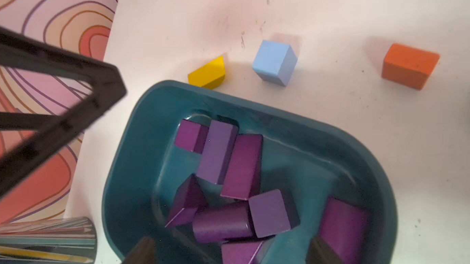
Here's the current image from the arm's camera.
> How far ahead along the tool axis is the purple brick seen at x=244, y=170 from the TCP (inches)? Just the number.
4.5
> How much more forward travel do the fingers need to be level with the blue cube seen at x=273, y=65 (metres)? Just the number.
0.157
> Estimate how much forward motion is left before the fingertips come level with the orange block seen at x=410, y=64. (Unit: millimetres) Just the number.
102
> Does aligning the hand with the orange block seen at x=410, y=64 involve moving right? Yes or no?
Yes
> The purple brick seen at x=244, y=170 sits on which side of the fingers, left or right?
right
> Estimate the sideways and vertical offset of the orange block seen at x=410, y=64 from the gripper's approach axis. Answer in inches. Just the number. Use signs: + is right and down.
(5.1, -1.9)
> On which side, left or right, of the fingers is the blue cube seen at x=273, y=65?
right
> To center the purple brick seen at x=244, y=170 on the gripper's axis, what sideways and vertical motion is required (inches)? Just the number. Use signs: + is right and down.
(0.5, 2.0)
